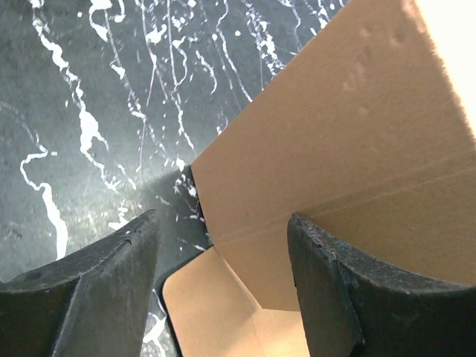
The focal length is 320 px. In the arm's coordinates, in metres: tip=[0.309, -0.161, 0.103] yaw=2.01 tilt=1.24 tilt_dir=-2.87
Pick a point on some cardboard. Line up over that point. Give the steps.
Cardboard: at (346, 149)
Spot straight below the gripper: (168, 242)
Error right in the image ≈ 0.026 m
Error up in the image ≈ 0.020 m
Image right, in the arm's axes = (cos(yaw), sin(yaw)) = (cos(2.01), sin(2.01)) = (-0.425, 0.905)
Image up, in the arm's axes = (-sin(yaw), cos(yaw)) = (-0.905, -0.425)
Move = error right · image right + error up · image up = 0.026 · (-0.425, 0.905) + 0.020 · (-0.905, -0.425) = (-0.029, 0.015) m
Target = tip + move = (0.309, -0.161) + (-0.029, 0.015) = (0.280, -0.146) m
Length of the move = √((-0.029)² + 0.015²) = 0.033 m
Already lined up (within 0.02 m)? 0.033 ≥ 0.02, so no
